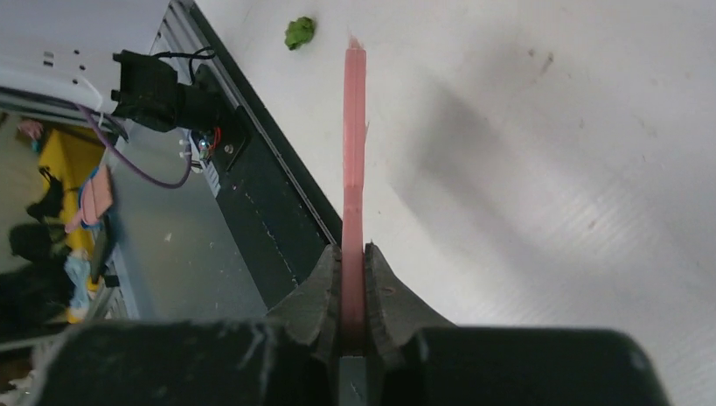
**Let me know the depth of point 702,66.**
23.3 cm

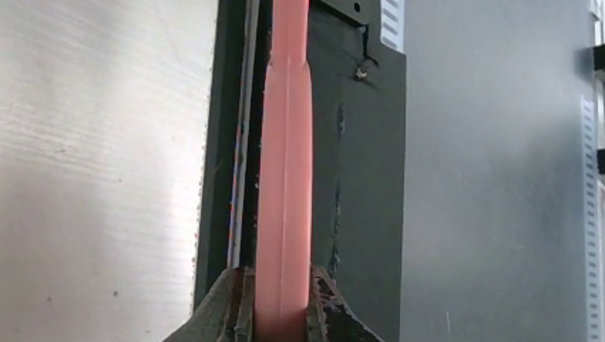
**Let me know the depth of point 63,96.**
25.8 cm

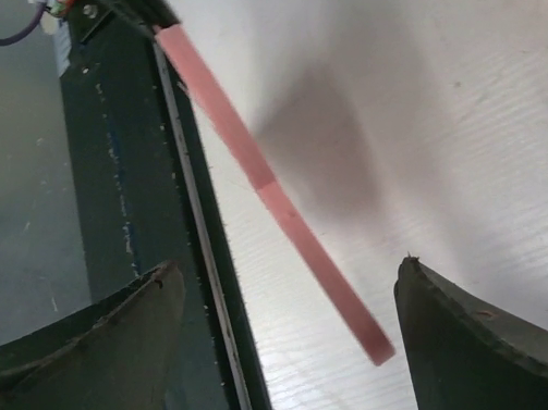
**Let me know the depth of point 453,162.**
23.5 cm

